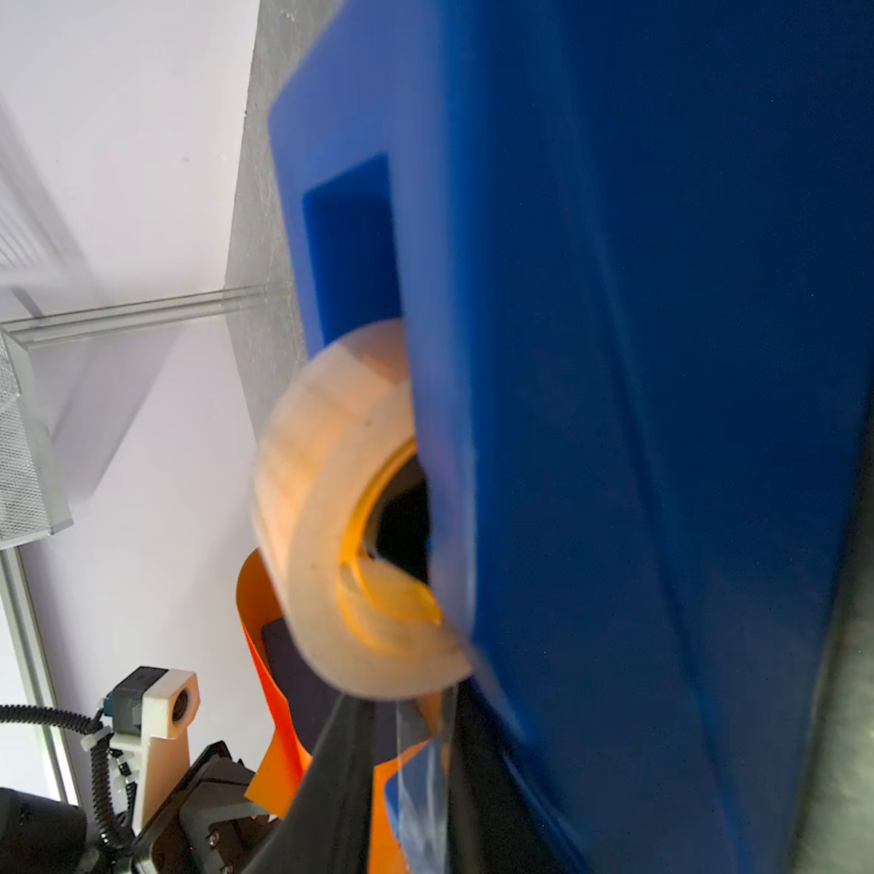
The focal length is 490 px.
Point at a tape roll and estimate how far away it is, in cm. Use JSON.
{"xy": [336, 444], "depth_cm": 5.6}
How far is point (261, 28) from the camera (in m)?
0.29
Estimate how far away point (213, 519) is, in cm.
83.1
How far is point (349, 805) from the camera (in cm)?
6.3
